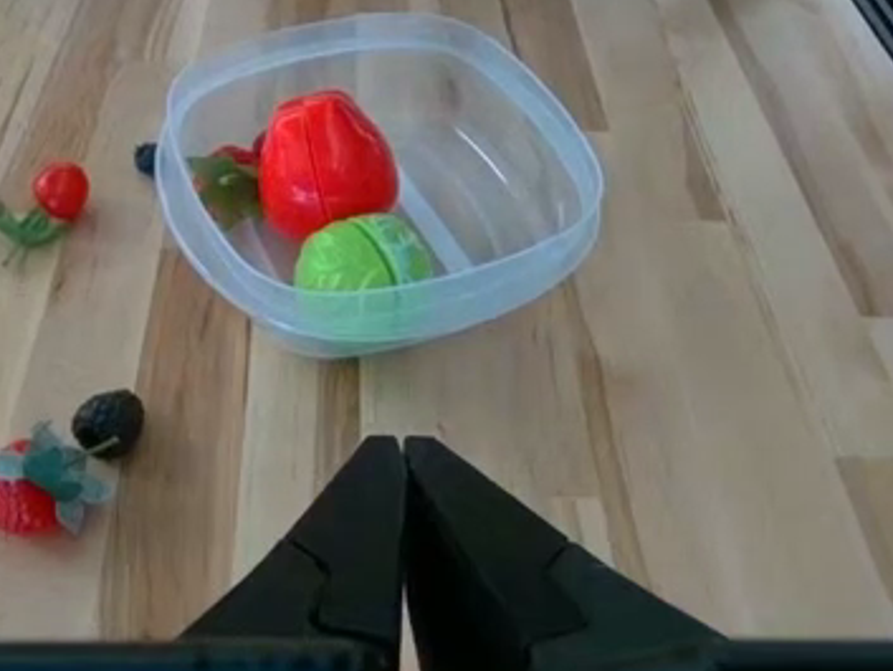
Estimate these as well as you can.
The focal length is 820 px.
If the photo is flipped horizontally, on which side of the green ball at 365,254 would the red fruit at 61,186 appear: right or left?
Answer:
right
In a swap of the green ball and the red fruit at 61,186, is the red fruit at 61,186's trip across the image toward the right or left?
Answer:
right
